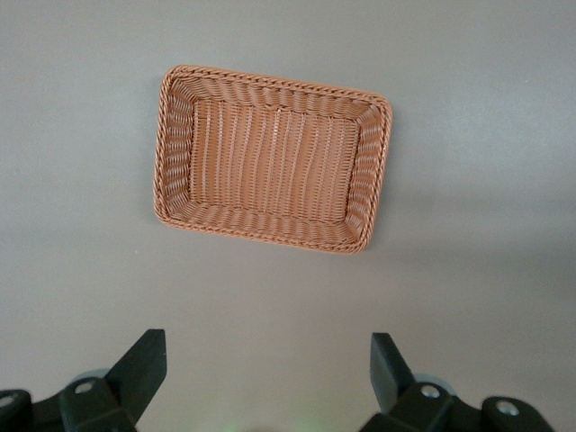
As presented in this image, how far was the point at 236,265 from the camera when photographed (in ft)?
2.034

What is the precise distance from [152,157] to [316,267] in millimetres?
339

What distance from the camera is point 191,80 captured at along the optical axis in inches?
20.48

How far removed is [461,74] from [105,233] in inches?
25.75

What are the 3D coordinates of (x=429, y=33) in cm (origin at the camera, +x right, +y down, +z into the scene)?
(21.6, -28.9, 53.7)

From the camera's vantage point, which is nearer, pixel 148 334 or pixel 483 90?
pixel 148 334

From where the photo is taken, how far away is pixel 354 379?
65.4 centimetres

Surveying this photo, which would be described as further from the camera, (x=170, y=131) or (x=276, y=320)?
(x=276, y=320)

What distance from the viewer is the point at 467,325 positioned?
24.67 inches

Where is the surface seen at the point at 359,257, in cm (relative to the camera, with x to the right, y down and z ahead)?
(12.0, 6.6, 61.0)

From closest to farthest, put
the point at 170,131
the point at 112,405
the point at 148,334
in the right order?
1. the point at 112,405
2. the point at 148,334
3. the point at 170,131

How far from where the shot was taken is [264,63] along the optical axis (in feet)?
1.815

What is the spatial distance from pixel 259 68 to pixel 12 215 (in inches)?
19.95

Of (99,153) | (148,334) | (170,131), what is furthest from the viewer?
(99,153)

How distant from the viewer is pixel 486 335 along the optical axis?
62.9cm

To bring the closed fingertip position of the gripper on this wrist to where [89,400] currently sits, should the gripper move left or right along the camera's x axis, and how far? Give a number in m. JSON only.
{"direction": "left", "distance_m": 0.049}

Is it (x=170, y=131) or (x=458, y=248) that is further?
(x=458, y=248)

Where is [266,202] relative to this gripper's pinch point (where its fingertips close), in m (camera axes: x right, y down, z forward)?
(-0.031, -0.091, 0.432)

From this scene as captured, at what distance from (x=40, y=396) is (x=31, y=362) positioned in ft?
0.245

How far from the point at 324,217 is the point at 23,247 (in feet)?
1.785

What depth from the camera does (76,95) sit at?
572mm

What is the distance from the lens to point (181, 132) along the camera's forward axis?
56.0 cm

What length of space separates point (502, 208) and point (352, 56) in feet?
1.168

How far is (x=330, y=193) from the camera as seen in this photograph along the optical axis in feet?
1.924

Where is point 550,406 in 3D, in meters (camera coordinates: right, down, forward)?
(0.486, 0.349, 0.650)

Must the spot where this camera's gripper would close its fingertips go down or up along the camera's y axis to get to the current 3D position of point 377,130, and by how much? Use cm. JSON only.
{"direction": "up", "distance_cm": 19.5}

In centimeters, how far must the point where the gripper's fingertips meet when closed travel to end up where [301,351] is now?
51.7
